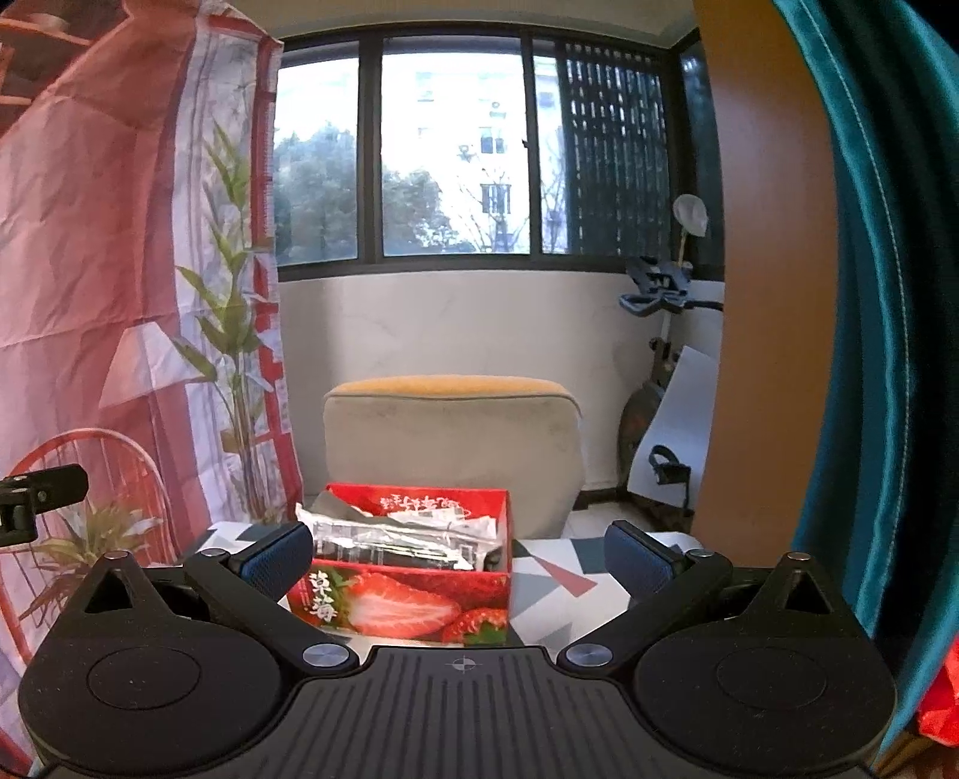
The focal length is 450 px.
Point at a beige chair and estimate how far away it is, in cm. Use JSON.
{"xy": [453, 444], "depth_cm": 69.3}
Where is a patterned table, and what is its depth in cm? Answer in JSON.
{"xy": [558, 594], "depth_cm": 65.0}
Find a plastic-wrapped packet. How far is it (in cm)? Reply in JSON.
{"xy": [402, 540], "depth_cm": 56.7}
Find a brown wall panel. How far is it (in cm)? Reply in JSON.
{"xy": [768, 300], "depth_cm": 54.5}
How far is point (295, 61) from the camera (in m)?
1.598
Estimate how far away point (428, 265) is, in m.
1.840
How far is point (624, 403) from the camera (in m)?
1.979
